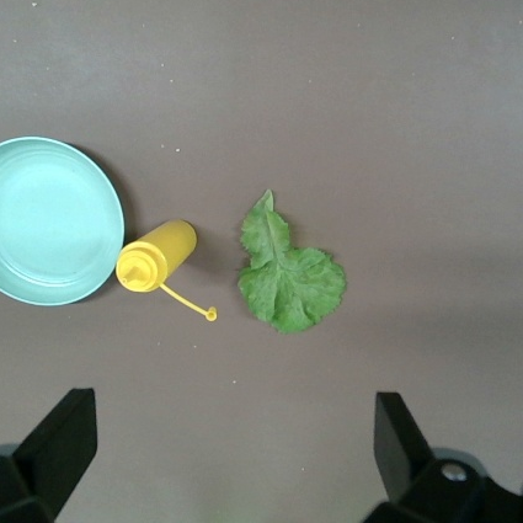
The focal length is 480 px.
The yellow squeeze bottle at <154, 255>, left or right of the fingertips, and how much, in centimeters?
9.1 cm left
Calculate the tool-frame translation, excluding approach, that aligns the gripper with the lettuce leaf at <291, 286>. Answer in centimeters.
3.8 cm right, 5.3 cm down
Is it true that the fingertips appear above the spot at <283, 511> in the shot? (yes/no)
yes
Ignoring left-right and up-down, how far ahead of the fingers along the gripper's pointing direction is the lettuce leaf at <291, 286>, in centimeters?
39.5 cm
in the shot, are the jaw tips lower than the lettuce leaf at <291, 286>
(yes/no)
yes
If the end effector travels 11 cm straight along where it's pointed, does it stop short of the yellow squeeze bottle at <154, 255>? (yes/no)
yes
